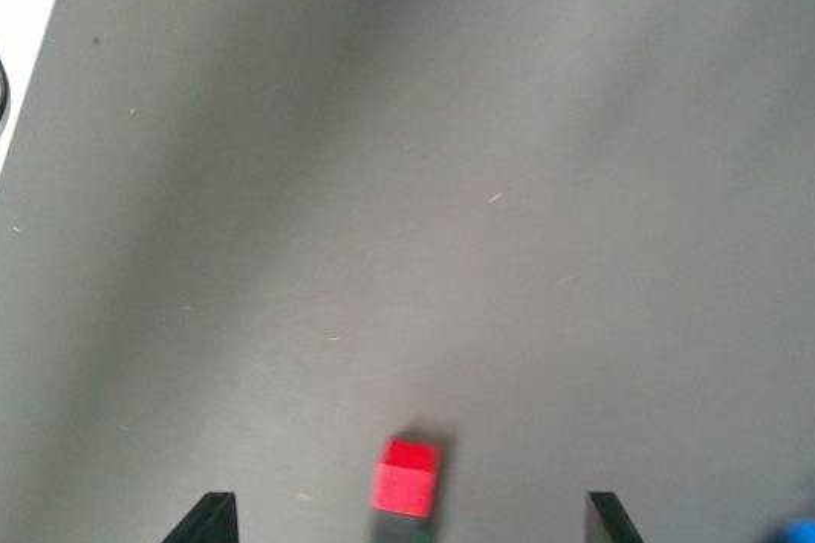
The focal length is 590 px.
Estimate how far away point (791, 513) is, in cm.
40.8
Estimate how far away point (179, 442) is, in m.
0.438
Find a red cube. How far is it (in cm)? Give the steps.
Position in the image: (405, 477)
Endpoints: (399, 512), (411, 443)
Apparent size = √((411 − 399)² + (512 − 443)²) = 70 px
Actual size ≈ 4.7 cm
Distance = focal length × actual size / apparent size = 590 × 4.7 / 70 = 39.6 cm
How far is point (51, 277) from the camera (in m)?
0.418
